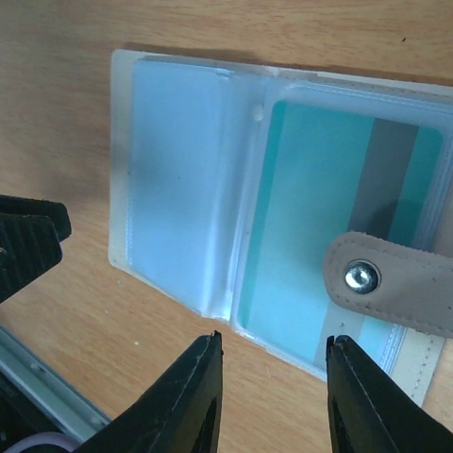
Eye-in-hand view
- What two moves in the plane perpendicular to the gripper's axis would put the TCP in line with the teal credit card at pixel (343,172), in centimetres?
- 2.1 cm right, 3.7 cm up
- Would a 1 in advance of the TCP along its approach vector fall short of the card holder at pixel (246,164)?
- Yep
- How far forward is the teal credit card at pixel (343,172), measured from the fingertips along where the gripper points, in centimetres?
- 3.7 cm
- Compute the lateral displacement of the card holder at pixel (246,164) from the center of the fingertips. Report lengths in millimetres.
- 10 mm left
